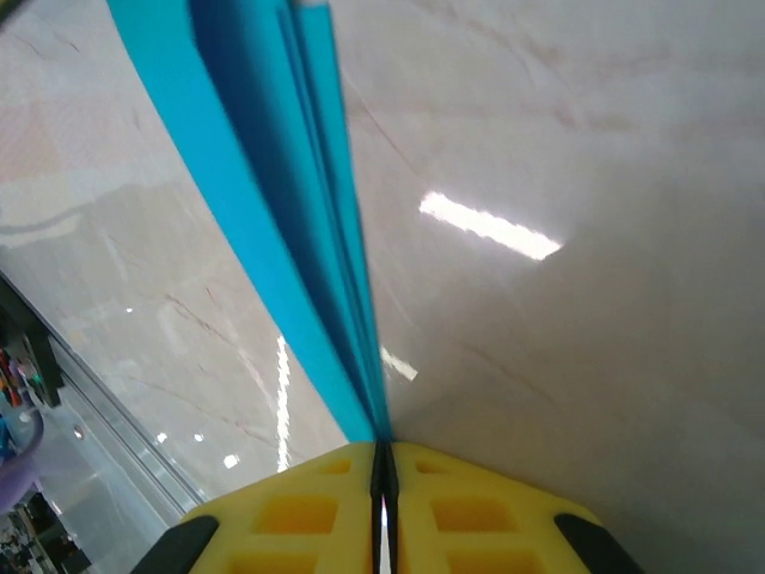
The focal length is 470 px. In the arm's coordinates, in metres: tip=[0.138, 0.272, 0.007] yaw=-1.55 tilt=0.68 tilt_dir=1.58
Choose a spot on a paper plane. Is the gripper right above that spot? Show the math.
Paper plane: at (269, 179)
Going straight down, the gripper lands at: (389, 460)
Gap right in the picture ≈ -0.024 m
Gap up in the picture ≈ 0.054 m
Picture right, in the arm's axes = (cos(yaw), sin(yaw)) = (cos(-1.55), sin(-1.55)) = (0.021, -1.000)
Picture up, in the arm's axes = (-sin(yaw), cos(yaw)) = (1.000, 0.021)
Move = gap right × picture right + gap up × picture up = -0.024 × (0.021, -1.000) + 0.054 × (1.000, 0.021) = (0.053, 0.025) m
Target = tip + move = (0.138, 0.272) + (0.053, 0.025) = (0.191, 0.297) m
Distance to move = √(0.053² + 0.025²) = 0.059 m
Lined up (within 0.02 m)? 0.059 ≥ 0.02, so no
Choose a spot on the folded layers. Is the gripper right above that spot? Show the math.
Folded layers: at (352, 361)
Going straight down, the gripper lands at: (389, 460)
Gap right in the picture ≈ -0.008 m
Gap up in the picture ≈ 0.022 m
Picture right, in the arm's axes = (cos(yaw), sin(yaw)) = (cos(-1.55), sin(-1.55)) = (0.021, -1.000)
Picture up, in the arm's axes = (-sin(yaw), cos(yaw)) = (1.000, 0.021)
Move = gap right × picture right + gap up × picture up = -0.008 × (0.021, -1.000) + 0.022 × (1.000, 0.021) = (0.022, 0.008) m
Target = tip + move = (0.138, 0.272) + (0.022, 0.008) = (0.160, 0.280) m
Distance to move = √(0.022² + 0.008²) = 0.023 m
Lined up (within 0.02 m)? 0.023 ≥ 0.02, so no
